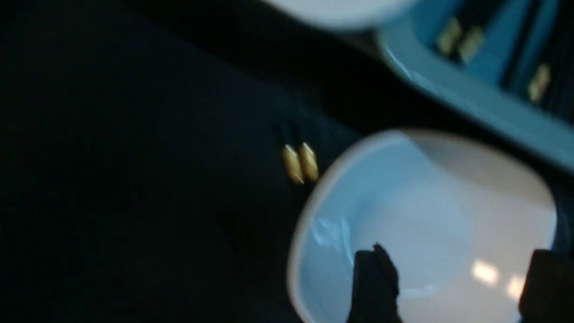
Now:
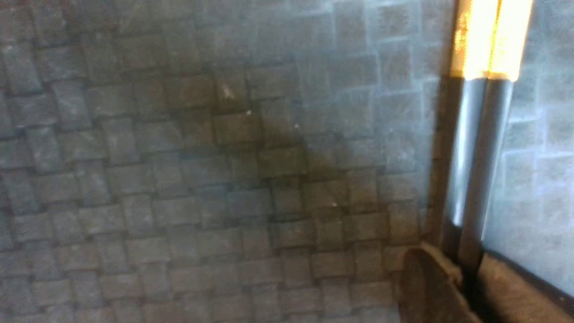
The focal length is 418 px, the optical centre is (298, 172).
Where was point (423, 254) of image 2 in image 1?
on the gripper
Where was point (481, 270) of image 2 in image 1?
on the gripper
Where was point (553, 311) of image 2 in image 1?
on the gripper
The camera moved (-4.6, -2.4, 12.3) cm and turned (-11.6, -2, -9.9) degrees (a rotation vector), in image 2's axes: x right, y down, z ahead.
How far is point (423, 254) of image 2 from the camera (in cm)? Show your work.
Match in image 1: it moves with the camera, so can't triangulate
Estimated depth ≈ 10.5 cm
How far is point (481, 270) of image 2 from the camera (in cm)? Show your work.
Match in image 1: it moves with the camera, so can't triangulate
Estimated depth ≈ 10.5 cm
